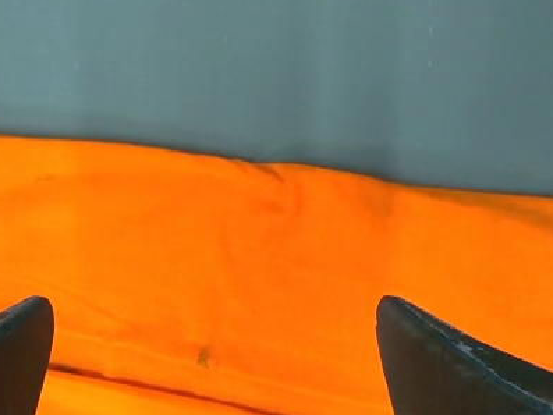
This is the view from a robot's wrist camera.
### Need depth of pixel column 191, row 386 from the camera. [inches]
11.2 in

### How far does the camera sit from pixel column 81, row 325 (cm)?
29.1 cm

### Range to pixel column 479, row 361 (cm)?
10.0 cm

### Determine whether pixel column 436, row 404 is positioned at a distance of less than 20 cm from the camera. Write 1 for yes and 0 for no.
1

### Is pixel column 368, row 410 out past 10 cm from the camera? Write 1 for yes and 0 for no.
1

